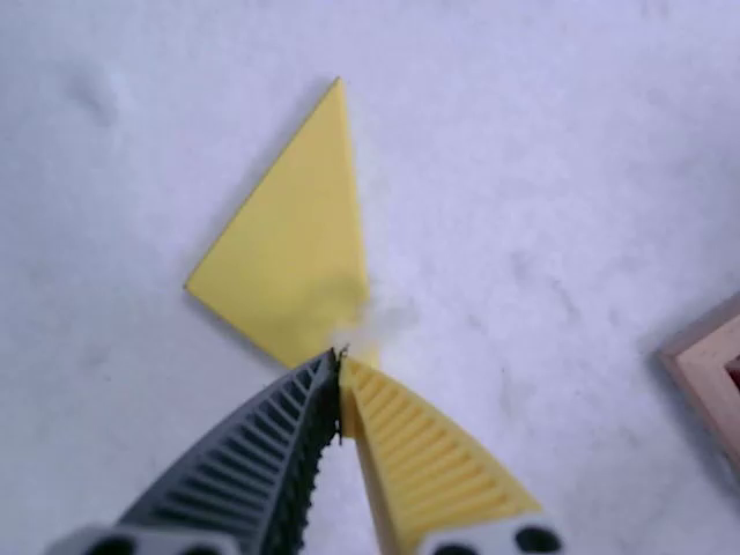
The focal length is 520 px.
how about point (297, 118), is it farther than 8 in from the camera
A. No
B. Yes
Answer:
A
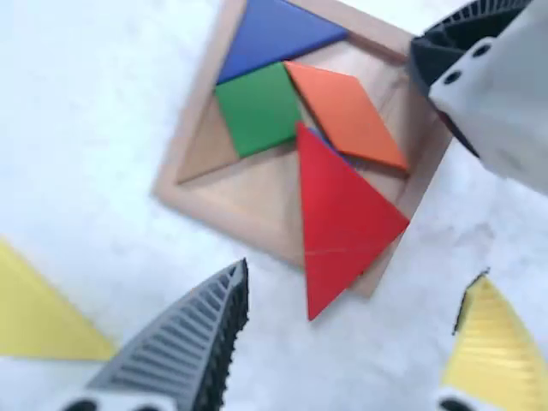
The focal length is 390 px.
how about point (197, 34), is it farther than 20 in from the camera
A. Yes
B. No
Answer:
B
